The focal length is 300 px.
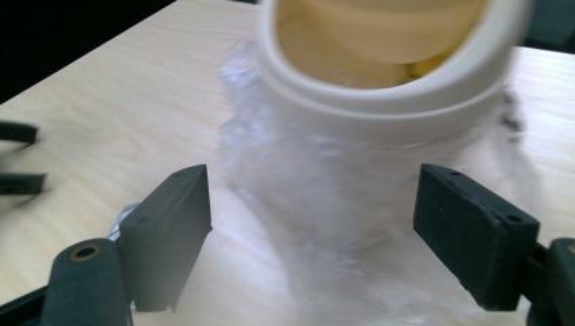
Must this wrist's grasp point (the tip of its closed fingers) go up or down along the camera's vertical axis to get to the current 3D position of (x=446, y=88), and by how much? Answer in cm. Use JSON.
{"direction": "up", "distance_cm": 3.6}

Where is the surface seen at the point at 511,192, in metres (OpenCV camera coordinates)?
(0.183, 0.024, 0.238)

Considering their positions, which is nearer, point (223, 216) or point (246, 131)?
point (246, 131)

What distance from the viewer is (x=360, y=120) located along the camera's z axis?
0.126 meters

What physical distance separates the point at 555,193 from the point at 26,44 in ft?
2.932

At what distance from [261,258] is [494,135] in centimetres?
17.6

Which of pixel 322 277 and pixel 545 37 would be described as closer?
pixel 322 277

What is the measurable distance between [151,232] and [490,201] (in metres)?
0.082

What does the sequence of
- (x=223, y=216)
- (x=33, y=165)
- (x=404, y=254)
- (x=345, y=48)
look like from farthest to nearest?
1. (x=33, y=165)
2. (x=223, y=216)
3. (x=404, y=254)
4. (x=345, y=48)

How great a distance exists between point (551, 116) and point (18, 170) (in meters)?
0.573

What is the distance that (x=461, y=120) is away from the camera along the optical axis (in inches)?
4.98

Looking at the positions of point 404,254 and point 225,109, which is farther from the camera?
point 225,109

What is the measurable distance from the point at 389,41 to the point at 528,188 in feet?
0.587

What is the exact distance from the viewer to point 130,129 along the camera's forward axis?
0.356m

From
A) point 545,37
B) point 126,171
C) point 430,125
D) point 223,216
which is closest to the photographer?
point 430,125

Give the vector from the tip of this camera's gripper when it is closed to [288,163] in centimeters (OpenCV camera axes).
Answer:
(-0.8, -0.6, 6.1)

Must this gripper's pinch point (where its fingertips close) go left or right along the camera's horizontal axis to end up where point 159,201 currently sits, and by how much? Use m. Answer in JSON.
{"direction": "left", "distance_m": 0.041}

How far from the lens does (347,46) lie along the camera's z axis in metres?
0.191

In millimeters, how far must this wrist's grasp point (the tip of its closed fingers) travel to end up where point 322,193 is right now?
54

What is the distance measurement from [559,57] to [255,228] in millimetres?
390

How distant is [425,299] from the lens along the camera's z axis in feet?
0.640

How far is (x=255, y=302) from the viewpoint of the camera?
0.213 meters

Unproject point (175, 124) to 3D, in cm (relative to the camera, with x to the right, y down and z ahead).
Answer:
(-13.3, -4.6, 35.2)

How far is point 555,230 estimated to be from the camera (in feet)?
0.708

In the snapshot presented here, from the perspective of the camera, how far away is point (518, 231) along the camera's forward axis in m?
0.065

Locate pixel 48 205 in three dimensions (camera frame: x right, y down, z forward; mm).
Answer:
(-243, 44, 297)

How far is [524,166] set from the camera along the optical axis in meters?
0.252
